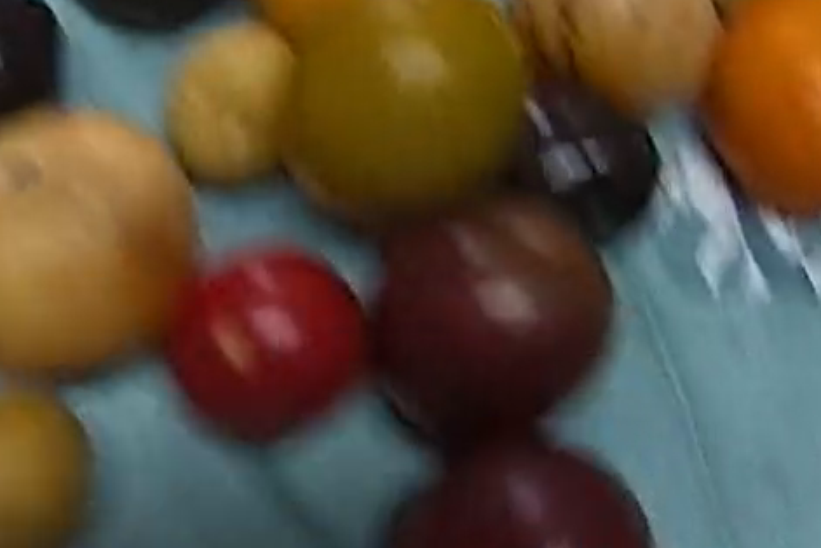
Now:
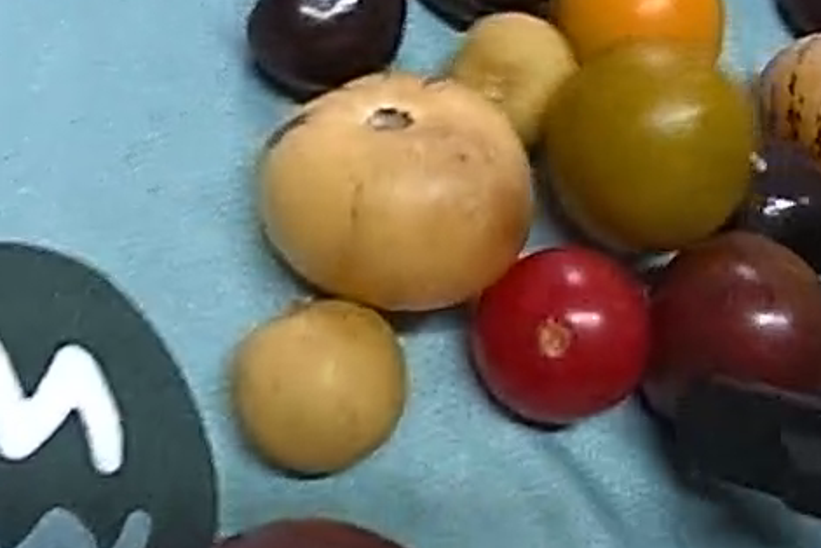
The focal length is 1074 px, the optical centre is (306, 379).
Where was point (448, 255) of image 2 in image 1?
[82, 307]
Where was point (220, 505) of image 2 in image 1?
out of view
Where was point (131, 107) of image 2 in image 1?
out of view
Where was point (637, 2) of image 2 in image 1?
out of view
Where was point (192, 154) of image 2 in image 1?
out of view
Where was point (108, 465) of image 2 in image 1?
out of view
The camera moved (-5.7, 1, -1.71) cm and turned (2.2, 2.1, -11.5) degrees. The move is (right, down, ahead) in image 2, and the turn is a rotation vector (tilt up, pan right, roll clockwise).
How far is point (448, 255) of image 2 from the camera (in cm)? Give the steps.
Same point in image 1: (82, 307)
Lens distortion: small
Without the rotation = (82, 307) rotated by (-2.2, -2.1, 11.5) degrees = (56, 300)
Shift in x = 56 - 448 = -392 px
Pixels from centre = 56 - 306 = -250 px
Depth = (focal length × move right - pixels from centre × move ahead) / shift = (1074 × (-5.7) - (-250) × (-1.71)) / (-392) = (-6121.8 - 427.5) / (-392) = -6549.3 / (-392) = 16.7 cm
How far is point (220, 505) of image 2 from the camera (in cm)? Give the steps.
Same point in image 1: out of view, so can't triangulate
Depth by eye ≈ 17.1 cm
